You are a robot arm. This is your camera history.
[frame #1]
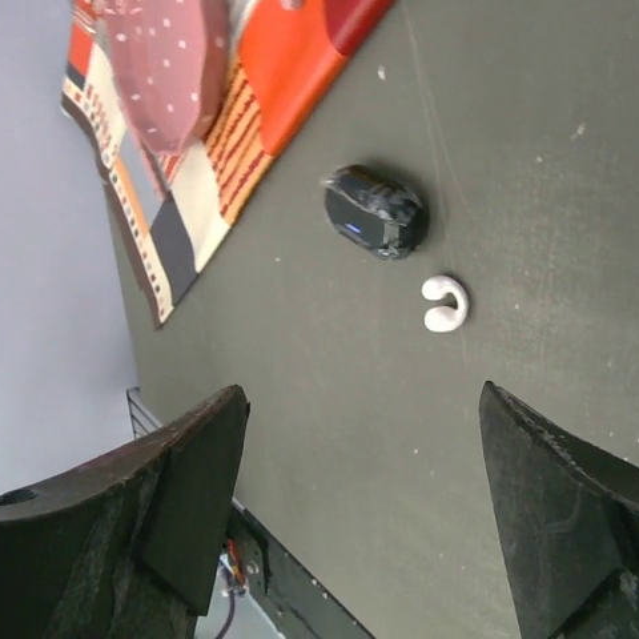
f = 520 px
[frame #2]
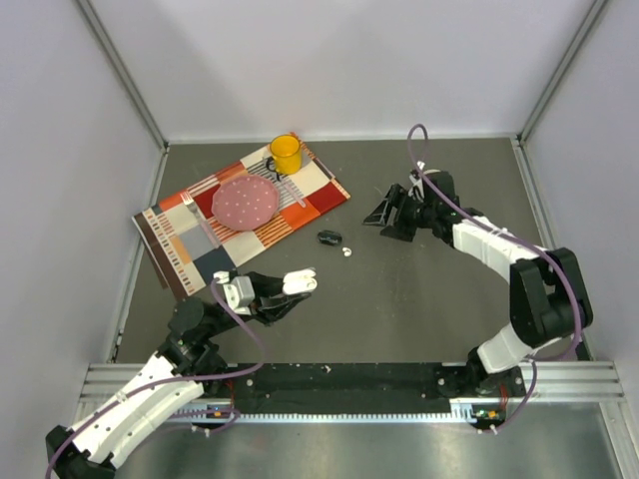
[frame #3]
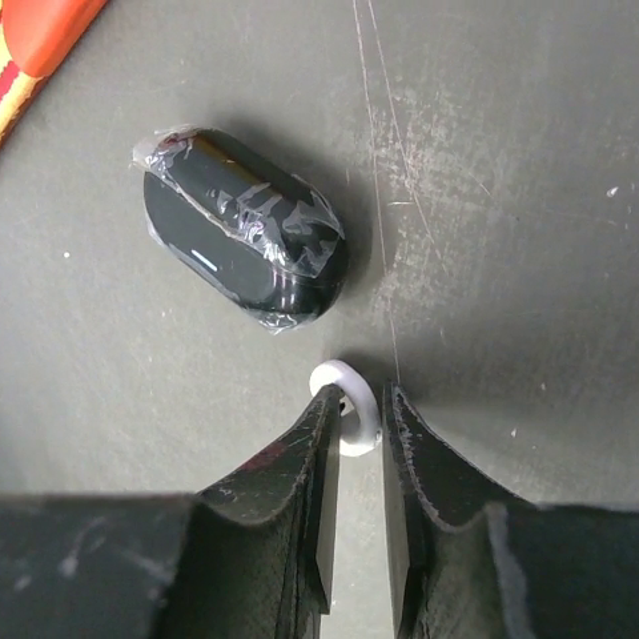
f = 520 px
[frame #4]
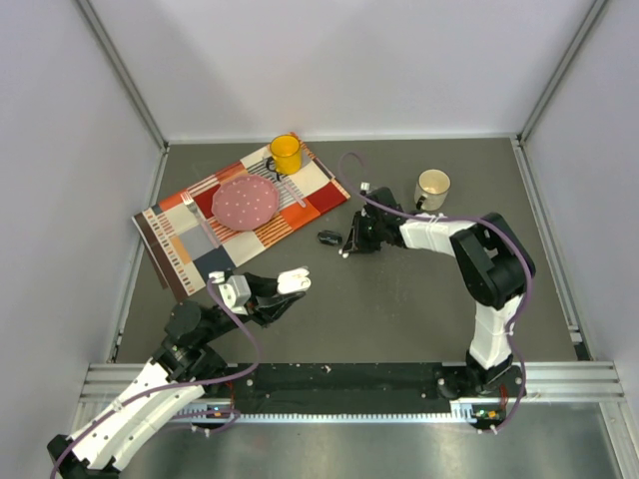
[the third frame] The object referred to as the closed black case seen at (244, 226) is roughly 7 centimetres long.
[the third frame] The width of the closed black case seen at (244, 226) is 4 centimetres.
